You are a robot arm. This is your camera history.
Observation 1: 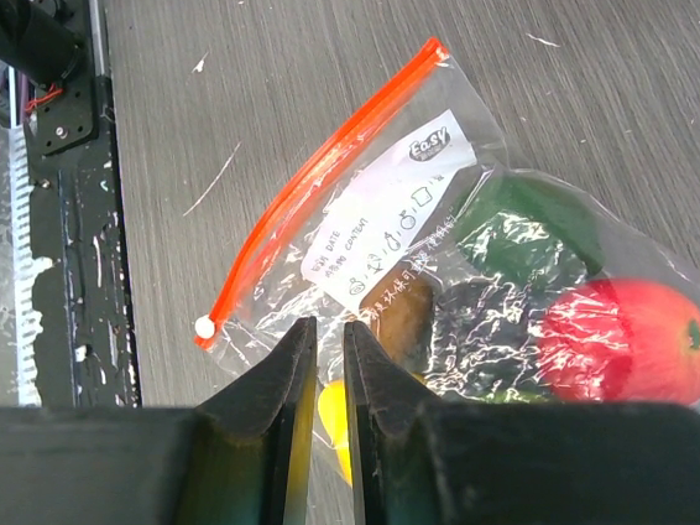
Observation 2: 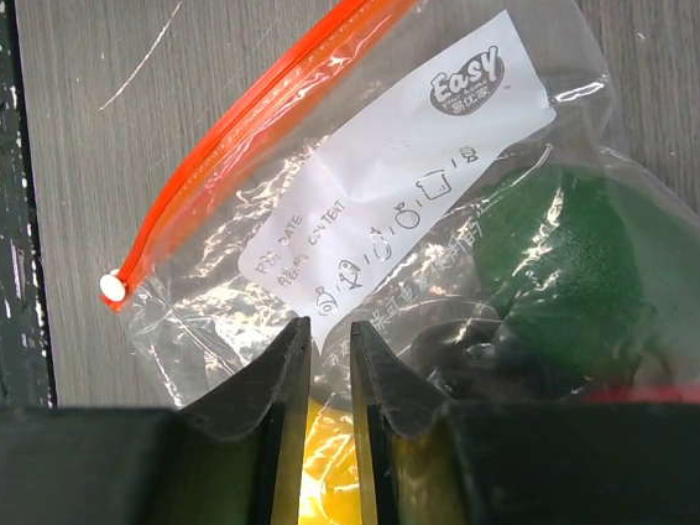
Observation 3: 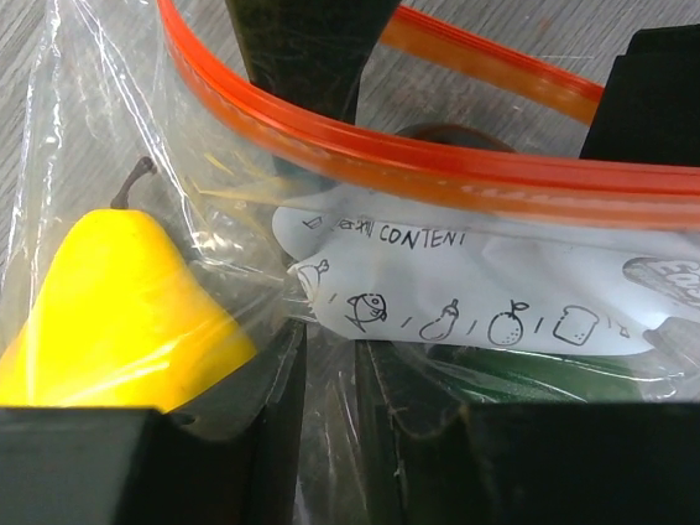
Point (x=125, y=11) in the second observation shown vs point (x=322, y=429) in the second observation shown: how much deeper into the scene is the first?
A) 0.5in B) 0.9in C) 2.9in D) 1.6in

C)

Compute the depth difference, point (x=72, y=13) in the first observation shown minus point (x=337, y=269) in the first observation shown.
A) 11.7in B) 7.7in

B)

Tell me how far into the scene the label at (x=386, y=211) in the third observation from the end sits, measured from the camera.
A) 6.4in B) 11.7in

B)

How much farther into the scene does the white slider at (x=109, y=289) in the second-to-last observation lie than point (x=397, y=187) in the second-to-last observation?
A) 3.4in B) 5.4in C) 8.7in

A)

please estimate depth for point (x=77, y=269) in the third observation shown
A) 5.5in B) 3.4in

A)

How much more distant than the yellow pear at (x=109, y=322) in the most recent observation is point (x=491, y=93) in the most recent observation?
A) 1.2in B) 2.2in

B)

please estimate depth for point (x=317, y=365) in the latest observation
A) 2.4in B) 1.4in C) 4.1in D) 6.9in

D)

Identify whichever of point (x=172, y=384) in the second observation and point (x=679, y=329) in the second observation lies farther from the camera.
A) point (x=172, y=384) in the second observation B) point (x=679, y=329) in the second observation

A)

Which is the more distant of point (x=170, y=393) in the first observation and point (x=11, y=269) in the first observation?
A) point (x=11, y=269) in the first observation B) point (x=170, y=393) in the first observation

A)

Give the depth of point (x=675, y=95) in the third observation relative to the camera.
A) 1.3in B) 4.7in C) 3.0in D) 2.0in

B)

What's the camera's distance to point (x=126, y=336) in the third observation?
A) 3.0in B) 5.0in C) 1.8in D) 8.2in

B)

